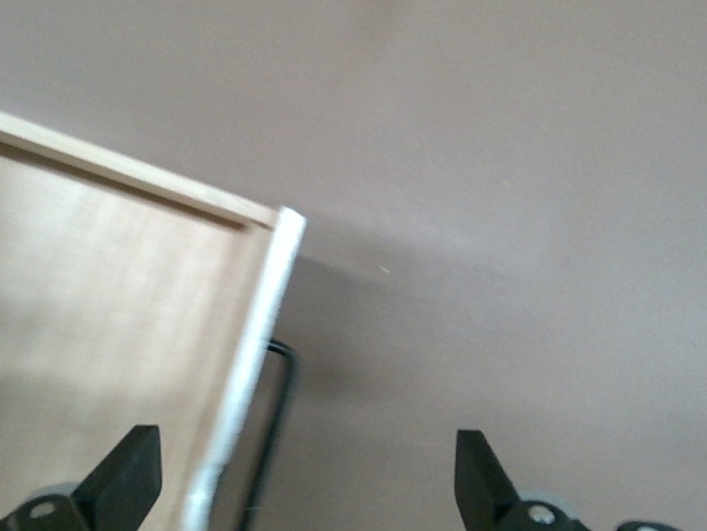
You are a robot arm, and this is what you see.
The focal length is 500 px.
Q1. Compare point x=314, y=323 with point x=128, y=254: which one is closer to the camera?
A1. Point x=128, y=254.

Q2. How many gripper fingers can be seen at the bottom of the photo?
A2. There are two gripper fingers.

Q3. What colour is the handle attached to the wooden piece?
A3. The handle is black.

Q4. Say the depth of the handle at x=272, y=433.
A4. 43.6 cm.

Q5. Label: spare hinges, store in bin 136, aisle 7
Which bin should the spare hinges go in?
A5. Bin 136

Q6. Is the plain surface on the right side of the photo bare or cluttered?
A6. Mostly bare

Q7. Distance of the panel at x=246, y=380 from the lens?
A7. 26.7 cm.

